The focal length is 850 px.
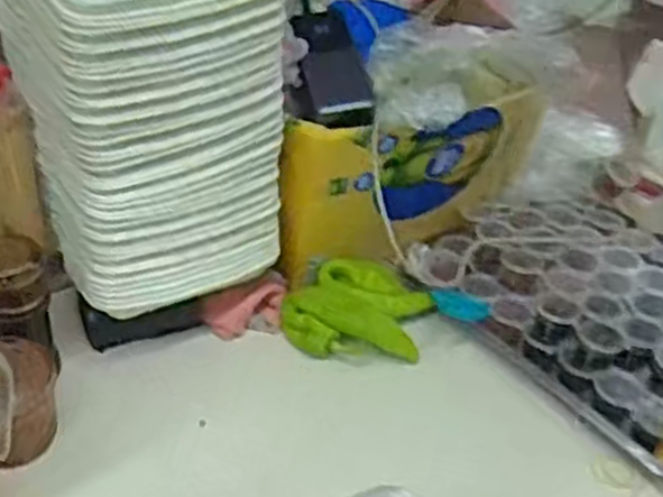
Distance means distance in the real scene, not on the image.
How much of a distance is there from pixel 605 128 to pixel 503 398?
329mm

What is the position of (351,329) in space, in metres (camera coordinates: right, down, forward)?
(0.018, 0.075, 0.789)

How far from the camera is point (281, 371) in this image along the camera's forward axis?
2.487 ft

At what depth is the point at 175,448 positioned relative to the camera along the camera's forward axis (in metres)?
0.69

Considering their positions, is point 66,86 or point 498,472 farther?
point 498,472

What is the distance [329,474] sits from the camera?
2.298ft

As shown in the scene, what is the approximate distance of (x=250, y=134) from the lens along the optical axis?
0.70 meters

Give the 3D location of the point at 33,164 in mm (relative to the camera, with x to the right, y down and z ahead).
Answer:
(-274, -78, 756)

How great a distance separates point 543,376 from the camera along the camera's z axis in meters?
0.78

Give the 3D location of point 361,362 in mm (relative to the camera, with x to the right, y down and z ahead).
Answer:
(26, 104, 773)

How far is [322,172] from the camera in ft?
2.50

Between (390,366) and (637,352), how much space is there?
8.23 inches

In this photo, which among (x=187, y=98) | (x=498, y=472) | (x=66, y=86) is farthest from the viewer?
(x=498, y=472)

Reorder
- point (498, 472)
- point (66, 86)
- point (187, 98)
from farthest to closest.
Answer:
1. point (498, 472)
2. point (187, 98)
3. point (66, 86)

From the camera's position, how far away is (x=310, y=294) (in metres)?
0.81

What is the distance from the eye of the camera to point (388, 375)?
0.77m

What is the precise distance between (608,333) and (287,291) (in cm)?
28.3

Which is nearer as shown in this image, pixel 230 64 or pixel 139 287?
pixel 230 64

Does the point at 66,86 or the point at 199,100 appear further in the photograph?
the point at 199,100

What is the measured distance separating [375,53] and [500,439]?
360 millimetres

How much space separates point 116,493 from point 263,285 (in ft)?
0.79

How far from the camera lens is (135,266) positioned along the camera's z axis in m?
0.71
